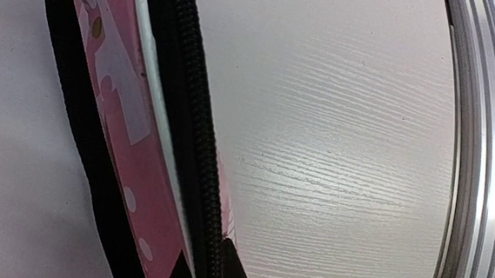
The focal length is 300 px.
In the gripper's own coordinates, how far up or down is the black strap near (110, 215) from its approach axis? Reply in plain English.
You'd move 6.1 cm down.
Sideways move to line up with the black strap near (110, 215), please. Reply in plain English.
About 6.5 cm left, I think.
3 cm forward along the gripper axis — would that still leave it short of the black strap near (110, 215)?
yes
